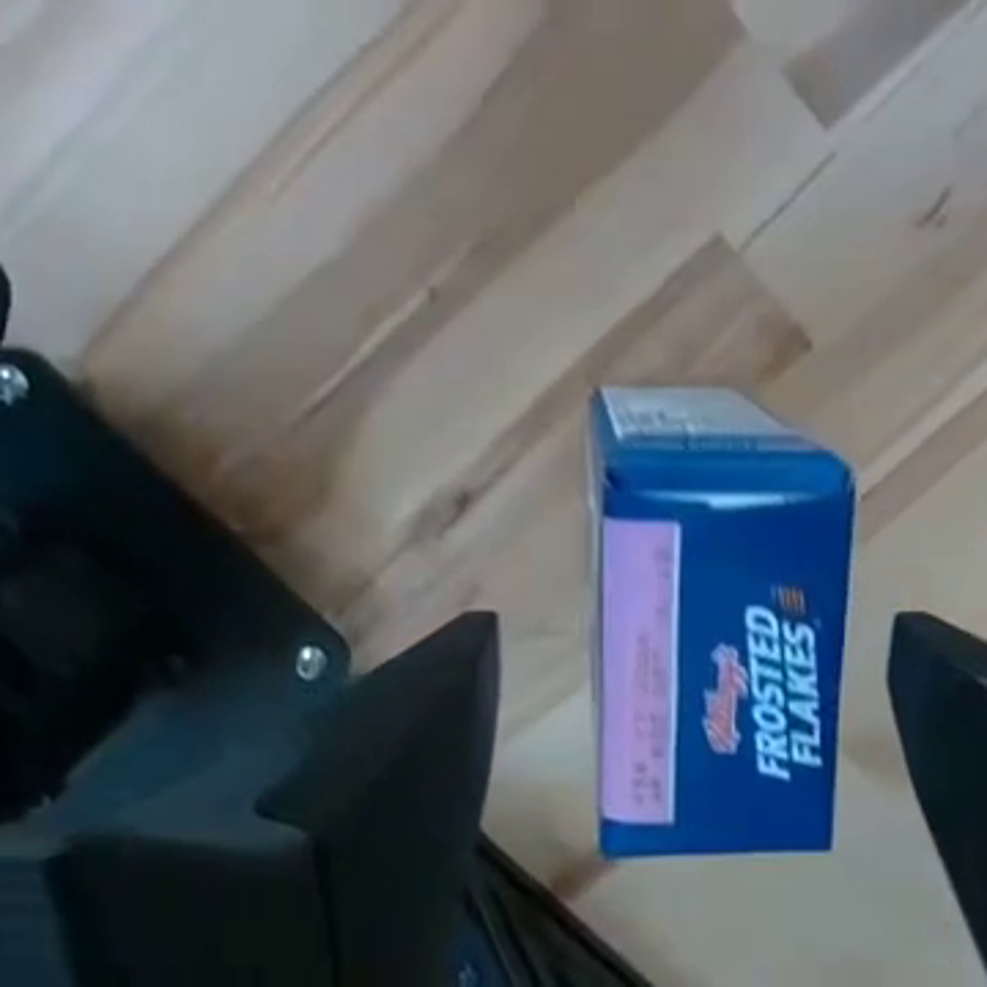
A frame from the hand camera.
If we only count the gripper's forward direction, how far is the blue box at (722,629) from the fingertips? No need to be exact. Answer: About 3 cm along the axis.
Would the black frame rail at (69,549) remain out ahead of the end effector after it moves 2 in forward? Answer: yes
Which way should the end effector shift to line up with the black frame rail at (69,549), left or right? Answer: Left, no doubt.
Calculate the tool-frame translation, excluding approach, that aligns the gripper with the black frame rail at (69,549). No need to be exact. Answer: The gripper should go 16 cm to the left and 4 cm down.
